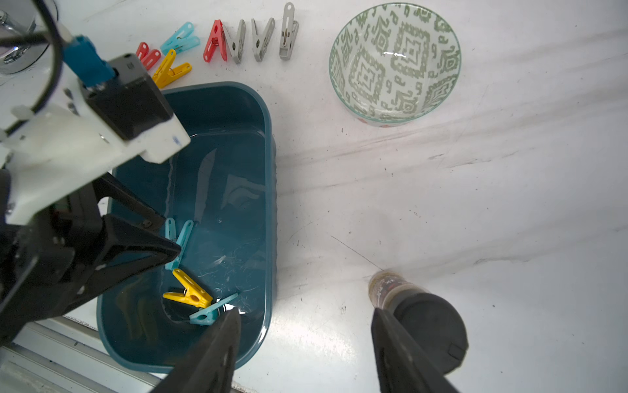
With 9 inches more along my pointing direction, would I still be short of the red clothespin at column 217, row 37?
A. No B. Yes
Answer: B
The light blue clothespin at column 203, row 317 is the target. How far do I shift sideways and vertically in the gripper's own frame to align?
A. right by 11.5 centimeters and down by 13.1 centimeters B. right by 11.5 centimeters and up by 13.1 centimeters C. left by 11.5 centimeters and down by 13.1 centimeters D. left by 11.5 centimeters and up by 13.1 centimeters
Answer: C
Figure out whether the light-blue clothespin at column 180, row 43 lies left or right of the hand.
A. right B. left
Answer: B
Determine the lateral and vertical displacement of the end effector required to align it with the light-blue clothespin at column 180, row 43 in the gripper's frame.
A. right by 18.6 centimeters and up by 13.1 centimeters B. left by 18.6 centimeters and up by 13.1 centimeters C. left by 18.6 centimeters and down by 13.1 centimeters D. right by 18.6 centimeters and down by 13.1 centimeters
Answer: B
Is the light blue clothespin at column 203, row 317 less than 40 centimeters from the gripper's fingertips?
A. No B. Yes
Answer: B
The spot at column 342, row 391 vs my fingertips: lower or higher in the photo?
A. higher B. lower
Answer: B
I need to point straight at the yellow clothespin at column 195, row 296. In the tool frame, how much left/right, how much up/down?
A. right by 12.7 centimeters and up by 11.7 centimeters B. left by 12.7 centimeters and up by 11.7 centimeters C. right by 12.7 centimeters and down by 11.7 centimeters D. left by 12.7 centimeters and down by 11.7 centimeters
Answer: D
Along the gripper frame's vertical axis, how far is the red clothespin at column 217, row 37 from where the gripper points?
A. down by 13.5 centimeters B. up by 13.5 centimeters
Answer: B
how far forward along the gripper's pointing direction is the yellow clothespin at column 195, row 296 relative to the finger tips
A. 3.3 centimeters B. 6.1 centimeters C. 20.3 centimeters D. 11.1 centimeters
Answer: D
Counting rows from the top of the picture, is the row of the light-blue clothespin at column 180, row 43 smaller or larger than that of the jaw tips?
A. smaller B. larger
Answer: A
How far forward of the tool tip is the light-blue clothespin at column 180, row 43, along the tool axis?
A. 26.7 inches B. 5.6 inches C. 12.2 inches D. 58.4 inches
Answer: C
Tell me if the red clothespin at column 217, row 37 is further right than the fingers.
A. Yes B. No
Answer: B
